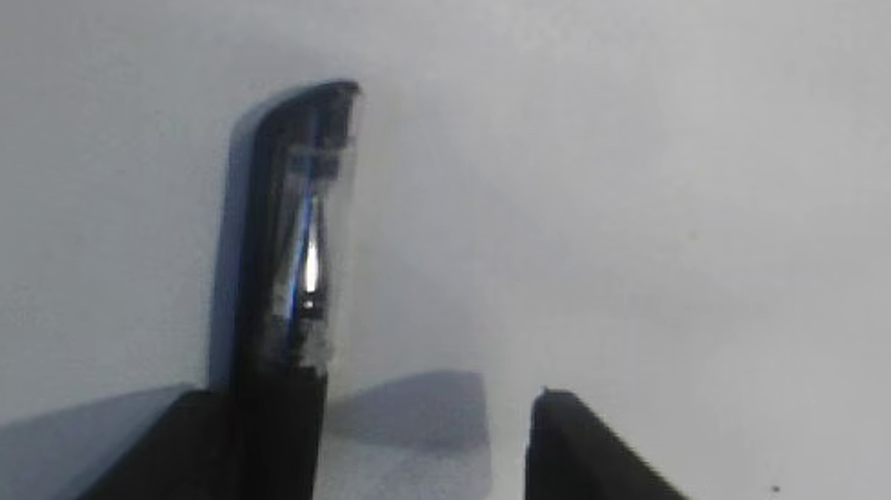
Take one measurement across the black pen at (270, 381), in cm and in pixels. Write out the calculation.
Physical size ≈ 1.2 cm
Opposite edges: (233, 378), (327, 388)
Size in pixels = √((327 - 233)² + (388 - 378)²) = 95 px
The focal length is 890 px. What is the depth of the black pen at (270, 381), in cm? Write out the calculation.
Depth = focal length × physical size / size in pixels = 890 × 1.2 / 95 = 11.2 cm
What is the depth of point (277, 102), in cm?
11.5
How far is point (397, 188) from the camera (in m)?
0.12
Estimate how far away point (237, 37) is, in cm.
11.2
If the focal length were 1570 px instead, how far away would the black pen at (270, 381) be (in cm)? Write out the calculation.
Depth = focal length × physical size / size in pixels = 1570 × 1.2 / 95 = 19.8 cm
